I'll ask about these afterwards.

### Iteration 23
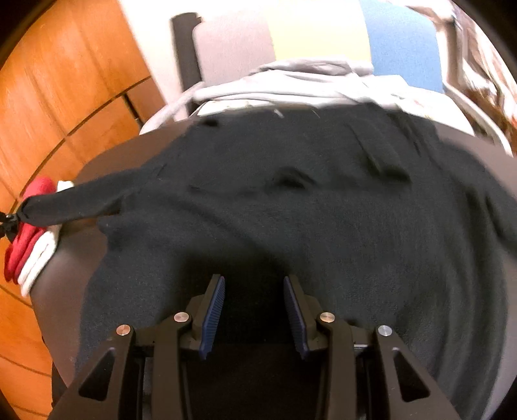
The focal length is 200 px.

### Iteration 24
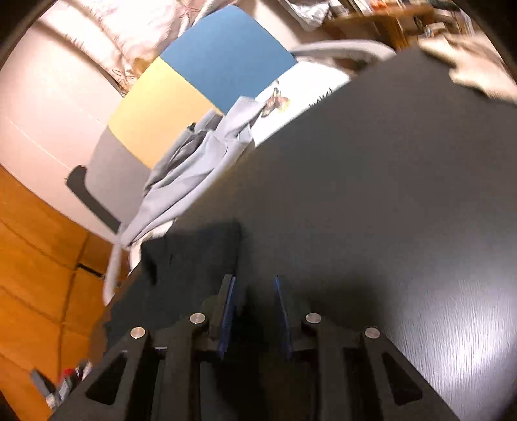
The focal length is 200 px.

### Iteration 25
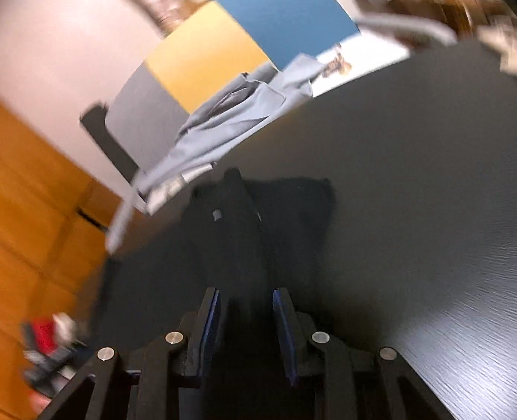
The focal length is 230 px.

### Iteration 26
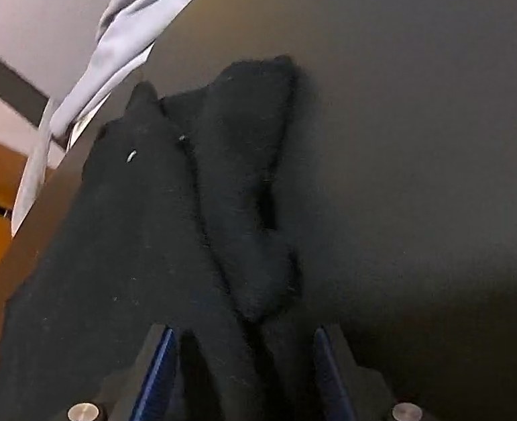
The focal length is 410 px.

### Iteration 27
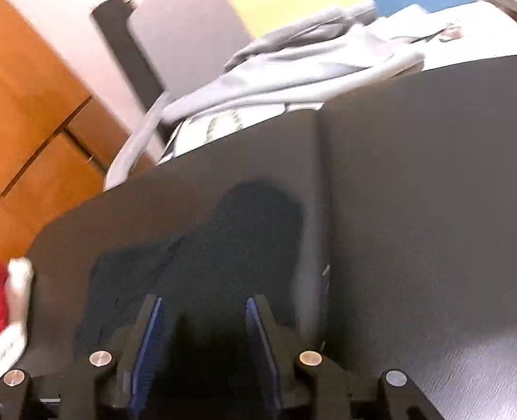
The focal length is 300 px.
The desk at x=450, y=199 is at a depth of 202 millimetres.
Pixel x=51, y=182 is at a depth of 956 millimetres.
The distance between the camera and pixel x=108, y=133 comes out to 1284 millimetres.
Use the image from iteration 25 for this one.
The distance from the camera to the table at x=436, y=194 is 125 millimetres.
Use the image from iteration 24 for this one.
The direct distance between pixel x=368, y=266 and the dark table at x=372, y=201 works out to 53 millimetres.
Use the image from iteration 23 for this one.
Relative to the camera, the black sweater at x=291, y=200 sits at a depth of 148 millimetres.
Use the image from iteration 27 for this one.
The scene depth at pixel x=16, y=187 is 807 millimetres.
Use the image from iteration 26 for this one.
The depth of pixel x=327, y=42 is 186 millimetres.
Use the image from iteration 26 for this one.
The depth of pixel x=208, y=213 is 164 millimetres.
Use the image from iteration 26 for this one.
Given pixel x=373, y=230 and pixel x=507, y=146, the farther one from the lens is pixel x=373, y=230.
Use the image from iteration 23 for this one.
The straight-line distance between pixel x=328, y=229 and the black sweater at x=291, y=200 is 37 millimetres.
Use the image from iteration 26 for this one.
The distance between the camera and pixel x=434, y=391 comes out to 93 millimetres.
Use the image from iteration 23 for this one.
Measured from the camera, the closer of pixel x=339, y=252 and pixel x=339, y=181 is pixel x=339, y=252.
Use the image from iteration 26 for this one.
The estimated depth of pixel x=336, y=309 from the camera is 127 millimetres.
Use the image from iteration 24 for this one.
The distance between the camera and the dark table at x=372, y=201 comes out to 136 millimetres.
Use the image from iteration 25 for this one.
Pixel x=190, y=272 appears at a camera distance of 223 millimetres.
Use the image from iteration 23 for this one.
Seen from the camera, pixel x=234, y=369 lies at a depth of 92 millimetres.
